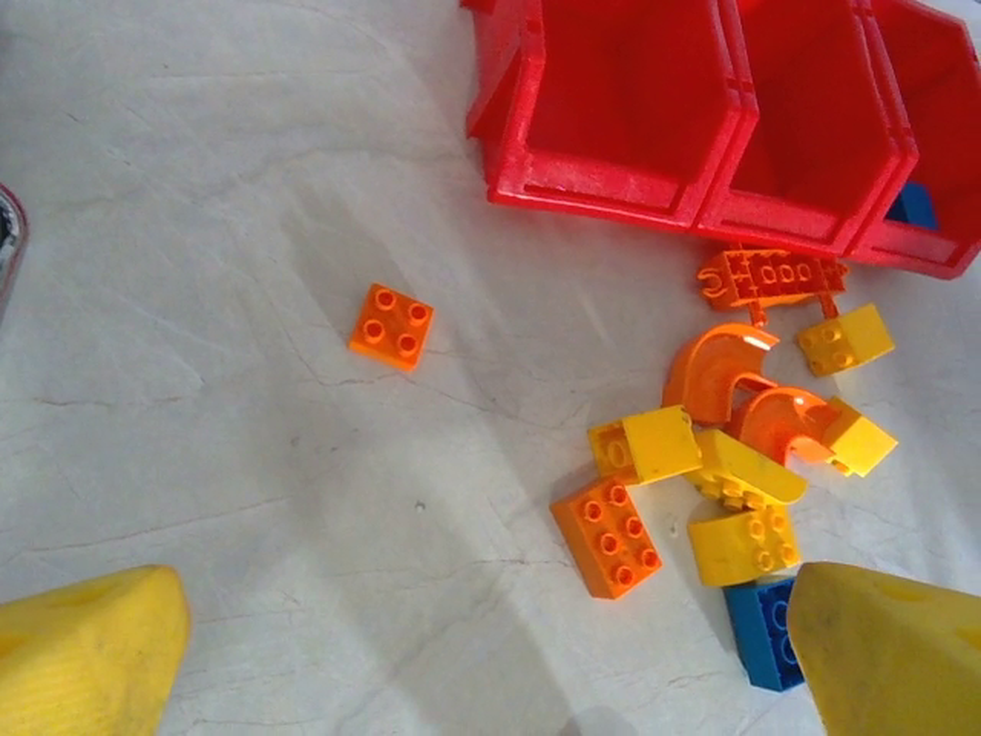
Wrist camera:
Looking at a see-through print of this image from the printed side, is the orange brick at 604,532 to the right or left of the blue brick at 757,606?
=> Left
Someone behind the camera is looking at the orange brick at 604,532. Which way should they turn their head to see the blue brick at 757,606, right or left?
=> Right
